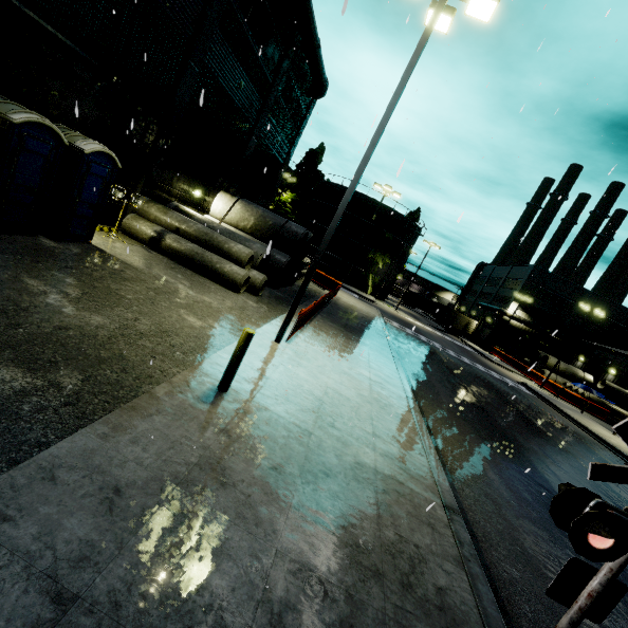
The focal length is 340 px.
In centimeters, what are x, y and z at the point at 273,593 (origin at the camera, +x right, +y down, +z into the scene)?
(-37, 254, 312)

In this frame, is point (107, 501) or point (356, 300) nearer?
point (107, 501)

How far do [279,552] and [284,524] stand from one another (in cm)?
36

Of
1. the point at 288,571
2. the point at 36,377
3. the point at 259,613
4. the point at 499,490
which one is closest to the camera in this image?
the point at 259,613

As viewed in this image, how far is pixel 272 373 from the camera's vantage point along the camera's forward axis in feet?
24.9

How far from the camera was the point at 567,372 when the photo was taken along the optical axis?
42496 mm

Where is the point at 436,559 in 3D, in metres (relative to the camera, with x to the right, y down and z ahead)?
(1.60, 3.23, 4.57)

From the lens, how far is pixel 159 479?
3.65 metres

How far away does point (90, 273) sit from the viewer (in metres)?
8.42

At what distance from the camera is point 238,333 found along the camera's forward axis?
30.9 feet

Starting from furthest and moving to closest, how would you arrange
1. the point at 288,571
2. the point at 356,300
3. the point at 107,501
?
the point at 356,300 > the point at 288,571 > the point at 107,501

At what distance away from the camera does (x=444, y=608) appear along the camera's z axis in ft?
12.8

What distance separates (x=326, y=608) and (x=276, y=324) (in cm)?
883

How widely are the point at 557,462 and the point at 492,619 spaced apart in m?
11.6

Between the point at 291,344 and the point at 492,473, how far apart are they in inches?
250

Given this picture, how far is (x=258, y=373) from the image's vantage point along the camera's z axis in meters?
7.27

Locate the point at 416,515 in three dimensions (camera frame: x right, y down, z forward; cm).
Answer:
(155, 306, 526)

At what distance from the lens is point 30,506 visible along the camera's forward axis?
110 inches

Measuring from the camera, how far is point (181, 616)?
8.59 ft

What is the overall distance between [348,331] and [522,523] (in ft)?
33.3

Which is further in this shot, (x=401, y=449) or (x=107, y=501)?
(x=401, y=449)

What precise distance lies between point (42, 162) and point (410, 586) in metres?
11.4

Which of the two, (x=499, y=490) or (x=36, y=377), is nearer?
(x=36, y=377)
